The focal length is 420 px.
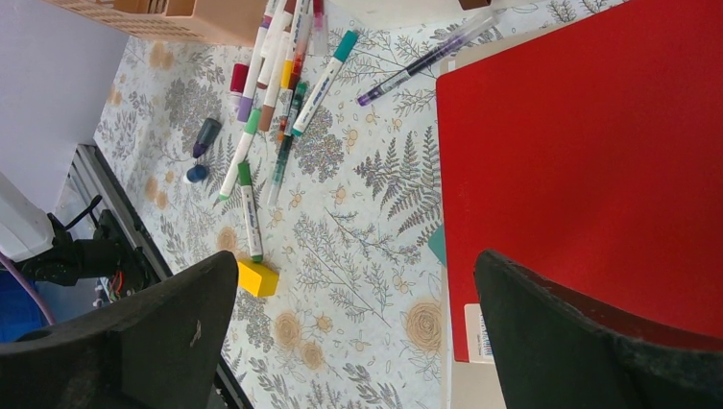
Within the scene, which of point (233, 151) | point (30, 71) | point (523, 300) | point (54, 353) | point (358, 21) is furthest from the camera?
point (30, 71)

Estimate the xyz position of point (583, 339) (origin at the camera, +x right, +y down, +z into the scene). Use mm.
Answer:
(42, 25, 77)

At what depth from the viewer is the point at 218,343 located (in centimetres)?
12.9

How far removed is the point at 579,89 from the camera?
281mm

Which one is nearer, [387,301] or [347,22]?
[387,301]

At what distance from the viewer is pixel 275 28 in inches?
19.11

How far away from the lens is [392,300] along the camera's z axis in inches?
14.90

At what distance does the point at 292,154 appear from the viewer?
46.8cm

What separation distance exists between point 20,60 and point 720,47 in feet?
3.038

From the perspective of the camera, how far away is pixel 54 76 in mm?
745

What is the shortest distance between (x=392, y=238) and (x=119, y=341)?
0.316m

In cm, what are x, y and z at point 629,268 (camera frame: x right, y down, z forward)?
(15.7, 3.7, 24.2)

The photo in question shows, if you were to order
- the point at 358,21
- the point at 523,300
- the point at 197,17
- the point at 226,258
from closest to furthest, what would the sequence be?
the point at 523,300, the point at 226,258, the point at 358,21, the point at 197,17

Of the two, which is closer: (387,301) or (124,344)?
(124,344)

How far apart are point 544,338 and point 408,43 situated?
0.346 meters

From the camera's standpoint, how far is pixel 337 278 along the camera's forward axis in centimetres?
41.8

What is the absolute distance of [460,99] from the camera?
13.50 inches

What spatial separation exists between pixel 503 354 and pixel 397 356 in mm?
267

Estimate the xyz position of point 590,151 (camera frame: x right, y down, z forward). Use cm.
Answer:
(14.8, -3.4, 26.8)

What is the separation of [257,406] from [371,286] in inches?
8.52

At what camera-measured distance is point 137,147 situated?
687 mm

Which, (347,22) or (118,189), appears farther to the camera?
(118,189)

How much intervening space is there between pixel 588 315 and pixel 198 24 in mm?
515
